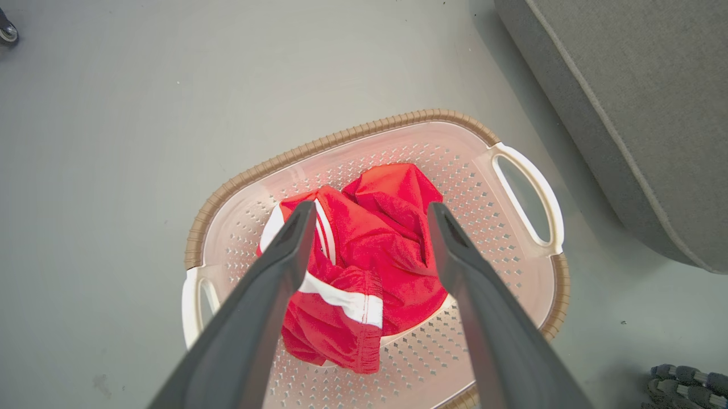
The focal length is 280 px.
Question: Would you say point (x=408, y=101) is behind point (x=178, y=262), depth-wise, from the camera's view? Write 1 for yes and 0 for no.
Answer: 1

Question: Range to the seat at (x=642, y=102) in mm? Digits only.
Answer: 312

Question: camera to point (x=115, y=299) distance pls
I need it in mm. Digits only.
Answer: 323

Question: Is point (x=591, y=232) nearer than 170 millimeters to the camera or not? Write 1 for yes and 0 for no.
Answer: 0

